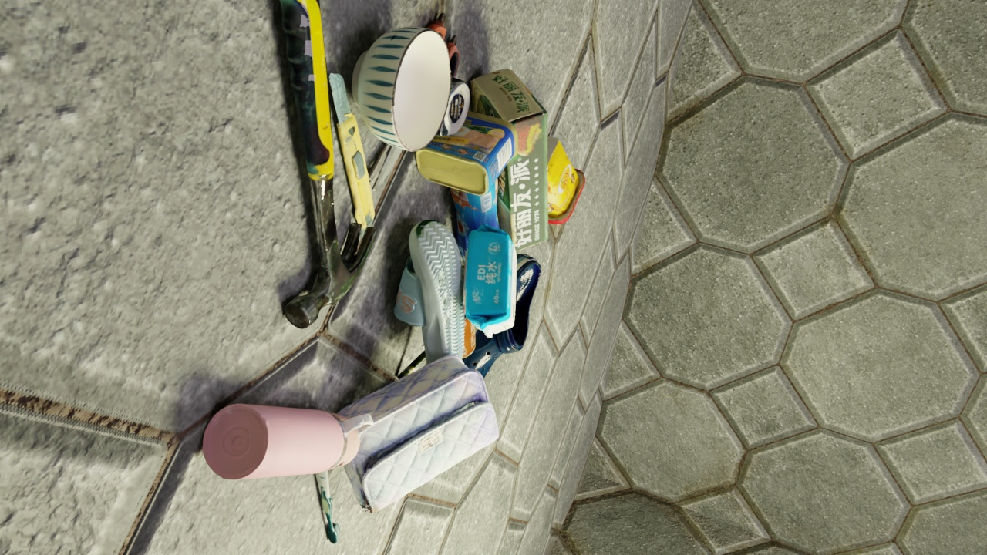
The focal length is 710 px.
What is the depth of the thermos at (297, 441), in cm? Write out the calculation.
Opposite edges: (202, 441), (360, 441)
Real size across the view ~ 15.5 cm
Size in the image = 360 - 202 = 158 px
Distance = focal length * real size / size in the image = 710 * 15.5 / 158 = 69.7 cm
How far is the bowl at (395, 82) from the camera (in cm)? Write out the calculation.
Opposite edges: (406, 27), (406, 150)
Real size across the view ~ 12.1 cm
Size in the image = 150 - 27 = 123 px
Distance = focal length * real size / size in the image = 710 * 12.1 / 123 = 69.8 cm
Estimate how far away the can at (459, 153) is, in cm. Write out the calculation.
Opposite edges: (415, 154), (514, 154)
Real size across the view ~ 12.1 cm
Size in the image = 514 - 415 = 99 px
Distance = focal length * real size / size in the image = 710 * 12.1 / 99 = 86.8 cm
